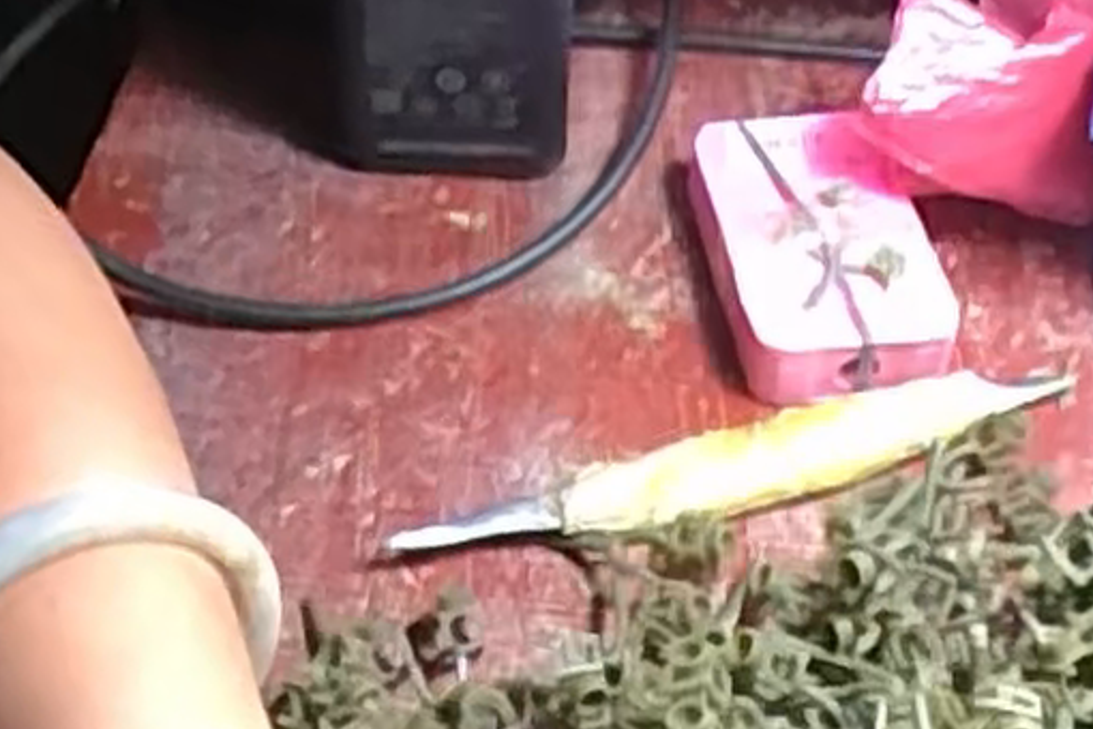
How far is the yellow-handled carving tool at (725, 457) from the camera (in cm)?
32.6
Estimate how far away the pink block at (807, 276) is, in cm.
35.7
